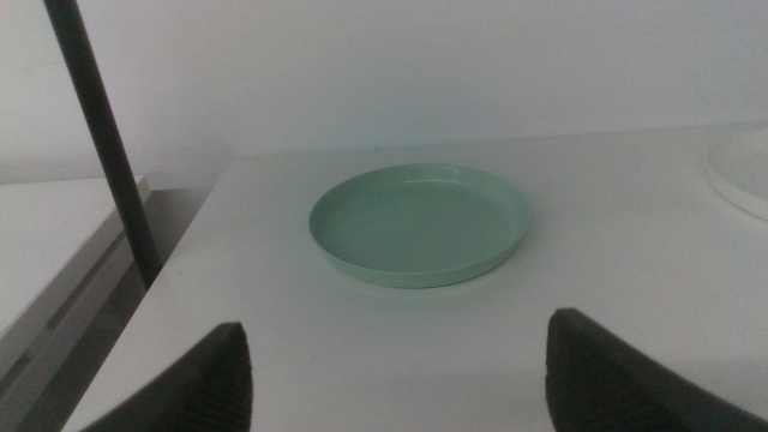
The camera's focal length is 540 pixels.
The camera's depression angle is 29 deg.
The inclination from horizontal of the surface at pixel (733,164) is 1 deg.
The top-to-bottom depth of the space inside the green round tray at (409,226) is 0.017 meters.
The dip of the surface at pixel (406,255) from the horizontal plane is 0 deg.
